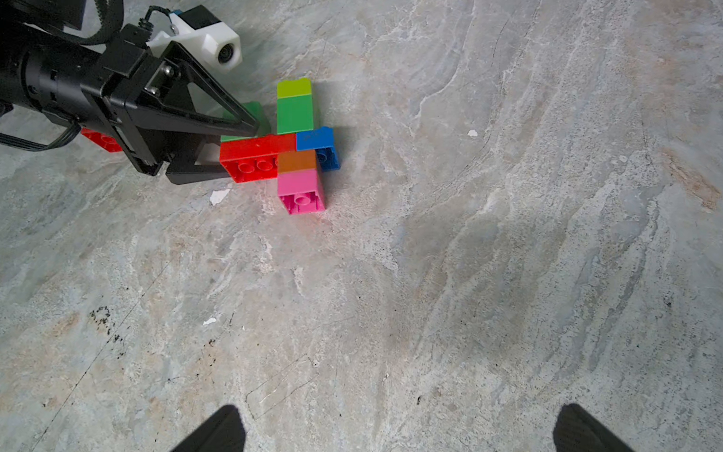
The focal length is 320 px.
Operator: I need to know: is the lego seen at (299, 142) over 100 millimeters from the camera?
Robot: yes
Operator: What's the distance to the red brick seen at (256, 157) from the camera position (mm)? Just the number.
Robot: 293
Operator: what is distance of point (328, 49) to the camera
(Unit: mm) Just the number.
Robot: 378
